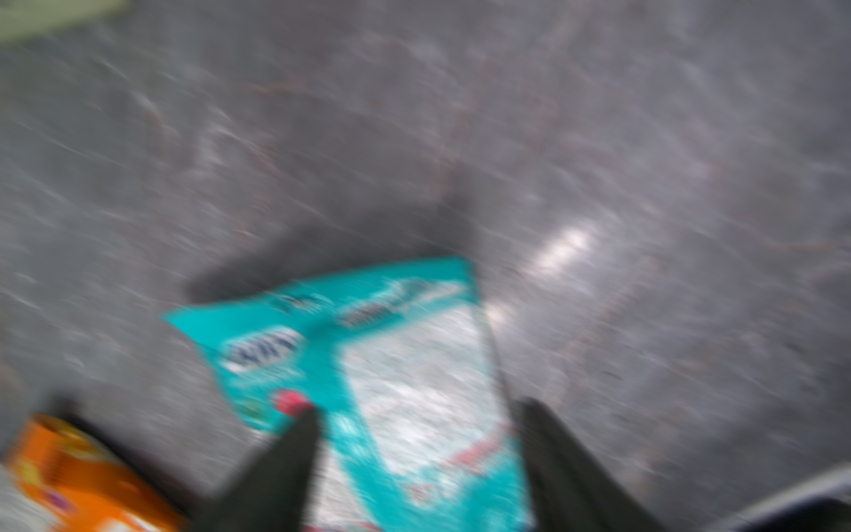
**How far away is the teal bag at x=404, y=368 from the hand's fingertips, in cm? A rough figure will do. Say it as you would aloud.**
Three centimetres

